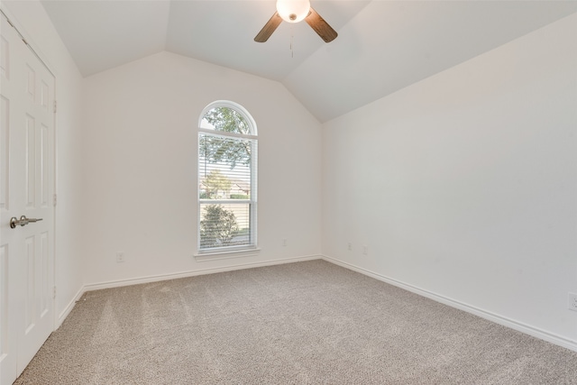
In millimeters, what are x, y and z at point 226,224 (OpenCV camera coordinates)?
(-918, 482, 3953)

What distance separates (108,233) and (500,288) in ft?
13.4

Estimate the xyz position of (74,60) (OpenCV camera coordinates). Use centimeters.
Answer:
(-212, -131, 264)

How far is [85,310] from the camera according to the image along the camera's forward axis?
2.51 meters

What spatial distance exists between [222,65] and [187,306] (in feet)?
10.2

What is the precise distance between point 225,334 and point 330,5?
3096 millimetres

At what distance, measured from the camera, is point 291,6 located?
200 centimetres

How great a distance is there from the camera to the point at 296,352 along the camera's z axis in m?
1.88

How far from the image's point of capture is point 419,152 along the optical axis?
9.97 feet

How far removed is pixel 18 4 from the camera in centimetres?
157

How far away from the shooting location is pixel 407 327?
224 cm

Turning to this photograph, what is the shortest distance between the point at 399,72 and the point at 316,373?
3062 millimetres

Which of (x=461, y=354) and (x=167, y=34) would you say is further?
(x=167, y=34)

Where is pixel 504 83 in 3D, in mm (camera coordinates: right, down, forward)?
(1872, -946, 2307)

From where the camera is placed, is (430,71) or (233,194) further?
(233,194)

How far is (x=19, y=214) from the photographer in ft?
5.21

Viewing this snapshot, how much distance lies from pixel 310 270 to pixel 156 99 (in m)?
3.11

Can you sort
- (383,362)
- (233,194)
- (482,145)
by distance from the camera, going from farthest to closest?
1. (233,194)
2. (482,145)
3. (383,362)

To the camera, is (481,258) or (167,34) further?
(167,34)

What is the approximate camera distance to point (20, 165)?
162 centimetres

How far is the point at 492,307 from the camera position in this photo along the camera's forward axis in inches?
93.9

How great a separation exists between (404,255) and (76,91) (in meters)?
4.04

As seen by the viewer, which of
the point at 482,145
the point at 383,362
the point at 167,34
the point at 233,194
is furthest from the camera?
the point at 233,194
